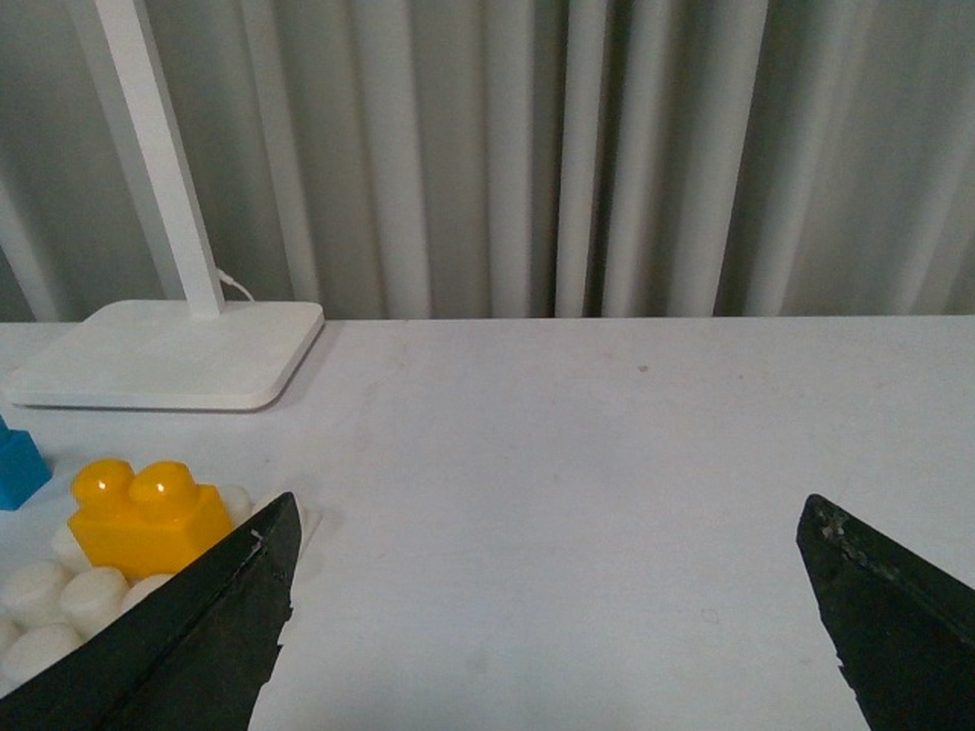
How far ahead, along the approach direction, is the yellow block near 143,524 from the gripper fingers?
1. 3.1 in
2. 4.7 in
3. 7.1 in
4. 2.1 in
2
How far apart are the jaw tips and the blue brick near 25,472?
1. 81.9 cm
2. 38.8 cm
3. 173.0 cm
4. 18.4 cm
2
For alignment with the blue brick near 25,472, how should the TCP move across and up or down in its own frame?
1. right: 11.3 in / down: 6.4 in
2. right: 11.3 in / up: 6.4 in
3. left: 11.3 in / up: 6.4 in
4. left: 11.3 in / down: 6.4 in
4
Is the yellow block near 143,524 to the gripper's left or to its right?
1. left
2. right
1
